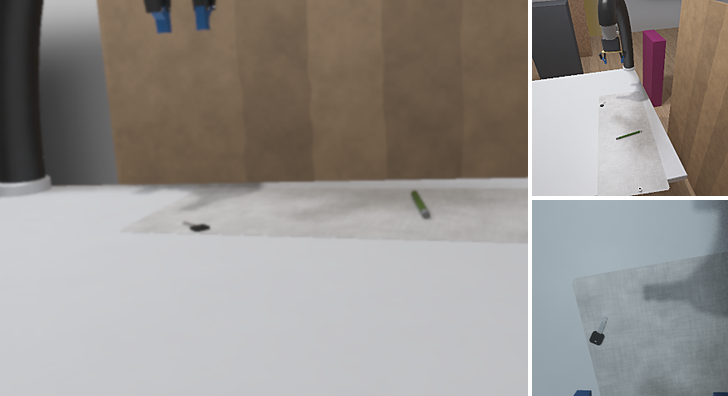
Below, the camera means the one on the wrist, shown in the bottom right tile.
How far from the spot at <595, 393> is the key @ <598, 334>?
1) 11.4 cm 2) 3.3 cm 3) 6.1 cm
1
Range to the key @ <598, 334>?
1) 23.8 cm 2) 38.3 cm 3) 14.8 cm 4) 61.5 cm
2
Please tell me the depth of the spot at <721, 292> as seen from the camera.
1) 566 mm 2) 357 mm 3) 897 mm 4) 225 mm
2
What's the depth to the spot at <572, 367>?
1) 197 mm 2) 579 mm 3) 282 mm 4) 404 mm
4
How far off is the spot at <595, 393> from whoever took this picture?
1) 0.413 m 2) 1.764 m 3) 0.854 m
1
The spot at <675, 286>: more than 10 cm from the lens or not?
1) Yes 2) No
1
